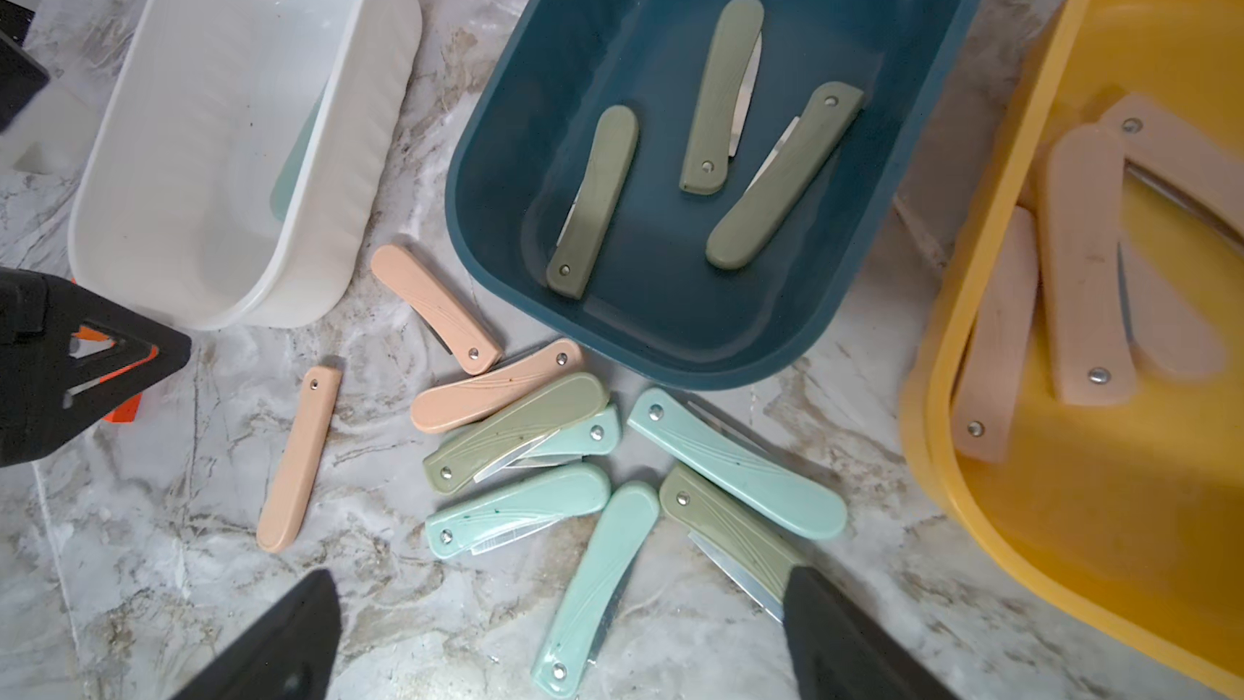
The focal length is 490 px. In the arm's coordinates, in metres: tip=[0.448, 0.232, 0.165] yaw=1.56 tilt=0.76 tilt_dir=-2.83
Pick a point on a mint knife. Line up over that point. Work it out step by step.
Mint knife: at (594, 584)
Where the gripper would land: (654, 514)
Gap right in the picture ~ -0.028 m
Gap up in the picture ~ -0.028 m
Picture right, in the arm's axes = (cos(yaw), sin(yaw)) = (cos(1.56), sin(1.56)) = (0.011, 1.000)
Picture up, in the arm's axes = (-sin(yaw), cos(yaw)) = (-1.000, 0.011)
Move = gap right * picture right + gap up * picture up = -0.028 * (0.011, 1.000) + (-0.028) * (-1.000, 0.011) = (0.028, -0.028) m
Goal = tip + move = (0.448, 0.232) + (0.028, -0.028) = (0.476, 0.204) m
Length of the move = sqrt(0.028**2 + (-0.028)**2) = 0.040 m
Already lined up (within 0.02 m)? 0.040 >= 0.02, so no
